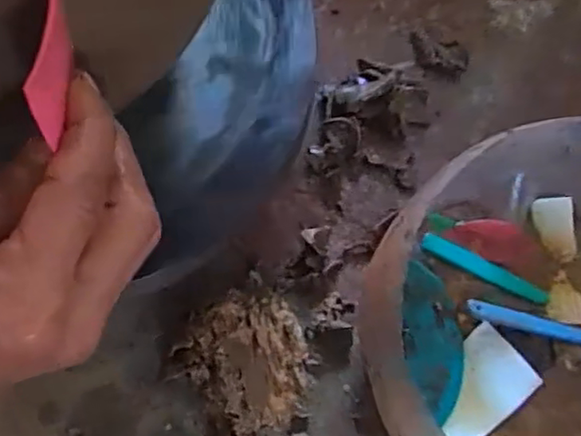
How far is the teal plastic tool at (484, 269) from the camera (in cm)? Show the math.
Edges: (421, 239), (547, 300)
True size parallel to the image plane ≈ 10.1 cm
Size in the image = sqrt((547 - 421)^2 + (300 - 239)^2) = 140 px
Focal length ≈ 620 px
Depth = focal length * true size / size in the image = 620 * 10.1 / 140 = 44.7 cm
